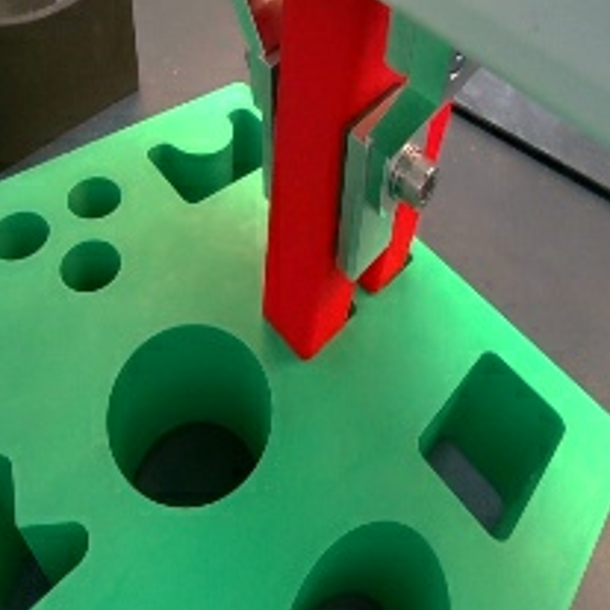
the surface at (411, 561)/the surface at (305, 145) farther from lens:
the surface at (411, 561)
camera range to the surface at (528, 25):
7 cm
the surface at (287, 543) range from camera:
13 cm
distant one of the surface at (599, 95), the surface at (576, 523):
the surface at (576, 523)
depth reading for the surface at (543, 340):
26 cm
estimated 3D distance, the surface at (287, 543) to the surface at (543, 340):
19 cm
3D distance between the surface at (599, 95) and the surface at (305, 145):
7 cm
